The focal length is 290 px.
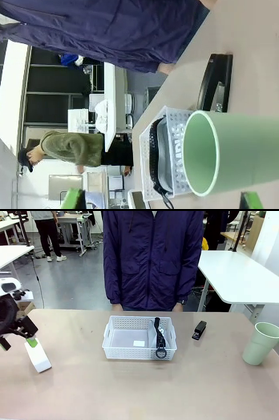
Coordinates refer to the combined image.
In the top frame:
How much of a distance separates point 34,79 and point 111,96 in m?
3.682

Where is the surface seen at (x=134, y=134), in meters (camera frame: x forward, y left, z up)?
(1.400, 0.026, -0.144)

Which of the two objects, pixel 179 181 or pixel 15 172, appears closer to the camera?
pixel 179 181

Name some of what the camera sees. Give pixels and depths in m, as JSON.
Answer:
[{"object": "stapler", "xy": [215, 83], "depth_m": 0.516}, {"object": "cup", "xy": [253, 153], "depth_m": 0.255}]

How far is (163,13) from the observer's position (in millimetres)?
724

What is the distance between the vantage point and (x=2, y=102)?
16.489 feet

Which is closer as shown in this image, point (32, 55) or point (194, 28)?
point (194, 28)

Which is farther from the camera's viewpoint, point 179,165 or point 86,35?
point 86,35

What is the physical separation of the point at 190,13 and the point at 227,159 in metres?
0.583

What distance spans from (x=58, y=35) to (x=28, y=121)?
4.849 metres

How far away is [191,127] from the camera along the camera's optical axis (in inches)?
12.61

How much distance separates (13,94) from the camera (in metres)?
5.092

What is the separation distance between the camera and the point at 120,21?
71.6cm

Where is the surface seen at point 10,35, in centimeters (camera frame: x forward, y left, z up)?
(80.1, 39.3, 20.9)

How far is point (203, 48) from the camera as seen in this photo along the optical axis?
647 mm

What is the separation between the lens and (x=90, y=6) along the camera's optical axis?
2.228ft

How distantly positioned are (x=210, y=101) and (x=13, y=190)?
521.2 cm

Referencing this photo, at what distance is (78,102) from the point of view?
214.29 inches
